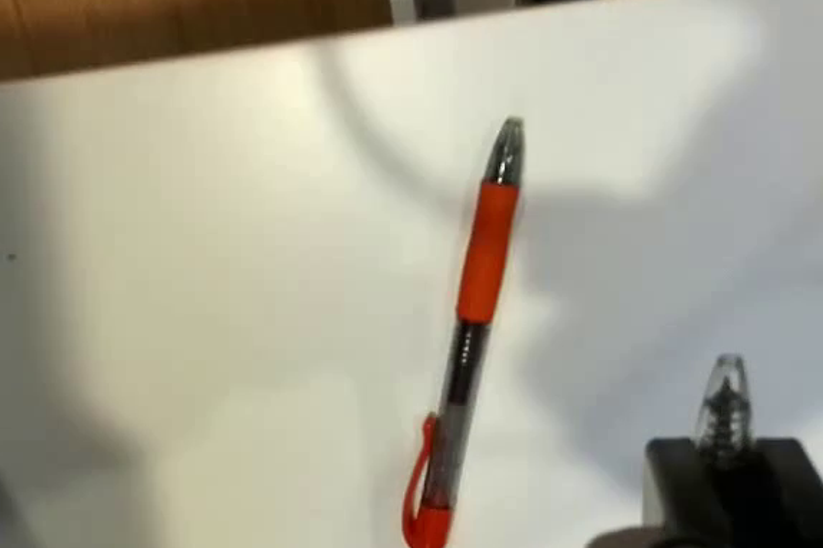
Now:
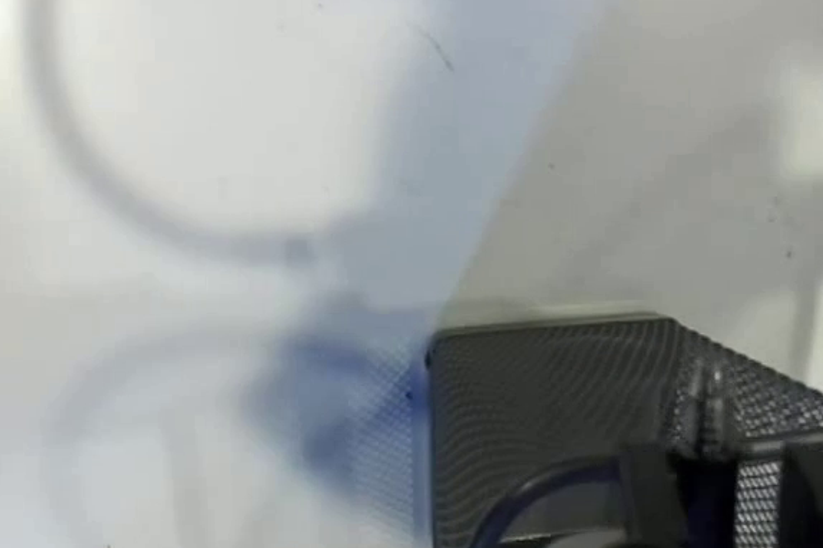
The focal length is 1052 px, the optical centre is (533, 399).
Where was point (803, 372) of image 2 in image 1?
out of view
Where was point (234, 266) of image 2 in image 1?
hidden
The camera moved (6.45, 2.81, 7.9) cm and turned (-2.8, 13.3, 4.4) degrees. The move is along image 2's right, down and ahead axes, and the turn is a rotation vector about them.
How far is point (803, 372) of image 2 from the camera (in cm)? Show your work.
In image 1: out of view, so can't triangulate
Estimated depth ~ 31.1 cm
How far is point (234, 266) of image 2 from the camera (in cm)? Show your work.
In image 1: hidden, so can't triangulate
Estimated depth ~ 24.9 cm
